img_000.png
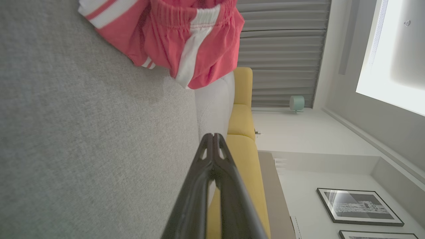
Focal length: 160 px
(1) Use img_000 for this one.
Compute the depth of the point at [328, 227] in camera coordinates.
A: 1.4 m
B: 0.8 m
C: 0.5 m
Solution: A
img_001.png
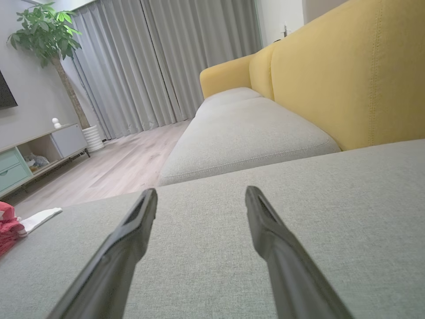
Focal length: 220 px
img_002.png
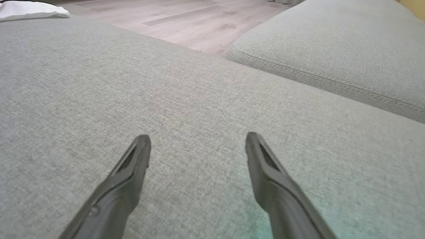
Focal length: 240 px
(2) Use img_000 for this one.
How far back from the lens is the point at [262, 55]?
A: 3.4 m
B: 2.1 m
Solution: A
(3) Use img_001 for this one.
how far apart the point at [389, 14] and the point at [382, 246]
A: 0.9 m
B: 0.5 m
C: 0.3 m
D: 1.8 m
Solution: B
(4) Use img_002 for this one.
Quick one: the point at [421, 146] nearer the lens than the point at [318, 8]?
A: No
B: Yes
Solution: B
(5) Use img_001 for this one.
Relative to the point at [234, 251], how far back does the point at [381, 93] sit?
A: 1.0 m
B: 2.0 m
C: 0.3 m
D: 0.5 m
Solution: C
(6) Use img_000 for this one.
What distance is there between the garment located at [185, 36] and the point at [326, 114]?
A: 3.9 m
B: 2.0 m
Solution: A
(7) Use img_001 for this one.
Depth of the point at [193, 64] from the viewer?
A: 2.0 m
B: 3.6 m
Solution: B
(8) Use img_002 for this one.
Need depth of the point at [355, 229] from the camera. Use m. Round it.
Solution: 0.1 m.
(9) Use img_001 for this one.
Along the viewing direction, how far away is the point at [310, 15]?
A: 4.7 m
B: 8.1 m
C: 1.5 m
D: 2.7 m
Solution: C
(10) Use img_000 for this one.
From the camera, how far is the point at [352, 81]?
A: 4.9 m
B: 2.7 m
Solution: B
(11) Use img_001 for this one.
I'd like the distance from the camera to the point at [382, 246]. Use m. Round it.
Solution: 0.2 m.
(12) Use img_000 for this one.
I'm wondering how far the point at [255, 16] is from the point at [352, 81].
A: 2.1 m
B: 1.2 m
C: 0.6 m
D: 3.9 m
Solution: A
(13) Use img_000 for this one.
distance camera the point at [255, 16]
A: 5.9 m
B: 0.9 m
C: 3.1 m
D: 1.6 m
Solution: C
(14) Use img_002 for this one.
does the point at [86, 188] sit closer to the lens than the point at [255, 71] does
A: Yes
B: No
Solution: A
